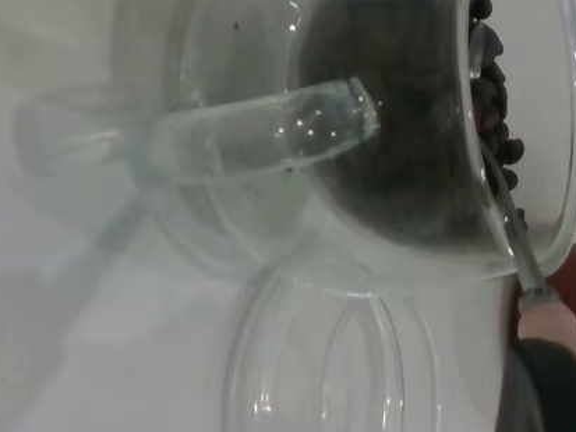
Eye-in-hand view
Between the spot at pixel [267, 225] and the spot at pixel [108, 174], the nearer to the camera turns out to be the spot at pixel [108, 174].
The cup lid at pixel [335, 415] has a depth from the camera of 27.1 centimeters.
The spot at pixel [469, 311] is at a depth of 36.4 centimeters.
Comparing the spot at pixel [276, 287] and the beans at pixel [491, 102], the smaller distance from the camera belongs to the beans at pixel [491, 102].
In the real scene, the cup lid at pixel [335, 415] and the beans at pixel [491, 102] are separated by 11.7 centimeters, point to point.
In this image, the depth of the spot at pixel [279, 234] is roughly 24.8 centimeters.
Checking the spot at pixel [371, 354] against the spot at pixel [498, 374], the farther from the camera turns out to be the spot at pixel [498, 374].
